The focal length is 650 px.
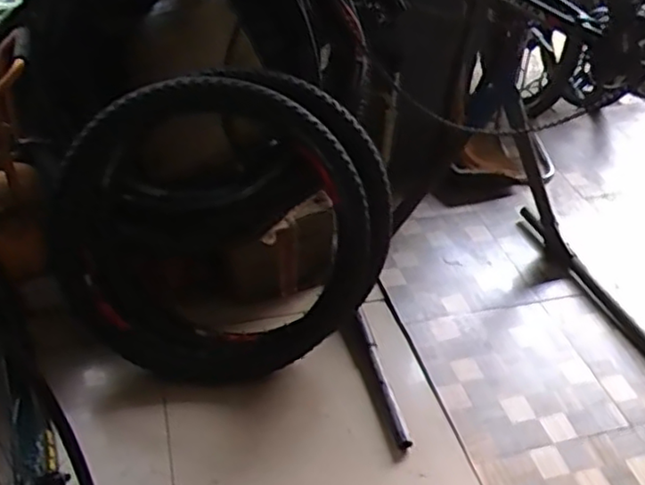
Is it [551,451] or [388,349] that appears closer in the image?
[551,451]

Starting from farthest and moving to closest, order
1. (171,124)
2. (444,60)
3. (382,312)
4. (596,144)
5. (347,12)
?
(596,144)
(444,60)
(382,312)
(347,12)
(171,124)

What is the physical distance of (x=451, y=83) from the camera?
195.3cm

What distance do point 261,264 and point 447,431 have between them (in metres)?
0.557

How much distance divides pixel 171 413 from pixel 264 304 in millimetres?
351

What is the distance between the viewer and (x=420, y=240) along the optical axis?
1937mm

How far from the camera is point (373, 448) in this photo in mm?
1365

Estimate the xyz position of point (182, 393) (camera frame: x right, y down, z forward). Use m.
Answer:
(-0.313, 0.337, 1.439)

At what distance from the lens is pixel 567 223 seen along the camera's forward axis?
1.976 meters

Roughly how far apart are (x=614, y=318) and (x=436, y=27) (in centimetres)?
91.4

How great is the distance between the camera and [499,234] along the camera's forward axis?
1.964m

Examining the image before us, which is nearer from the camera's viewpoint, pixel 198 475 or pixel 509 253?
pixel 198 475

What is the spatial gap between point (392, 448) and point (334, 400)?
165mm

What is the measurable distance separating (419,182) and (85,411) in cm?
97.0

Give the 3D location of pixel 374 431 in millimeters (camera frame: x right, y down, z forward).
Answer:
(112, 407, 1389)

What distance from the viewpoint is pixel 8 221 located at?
4.265 ft

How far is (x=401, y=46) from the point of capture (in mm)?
1731

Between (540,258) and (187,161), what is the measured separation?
3.545 feet

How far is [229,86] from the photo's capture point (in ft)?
4.047

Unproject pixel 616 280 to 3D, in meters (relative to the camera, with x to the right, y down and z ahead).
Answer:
(0.845, 0.109, 1.851)

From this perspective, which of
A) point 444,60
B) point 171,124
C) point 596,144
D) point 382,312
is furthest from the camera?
point 596,144

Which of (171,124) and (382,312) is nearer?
(171,124)

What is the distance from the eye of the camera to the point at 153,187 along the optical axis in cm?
134.9
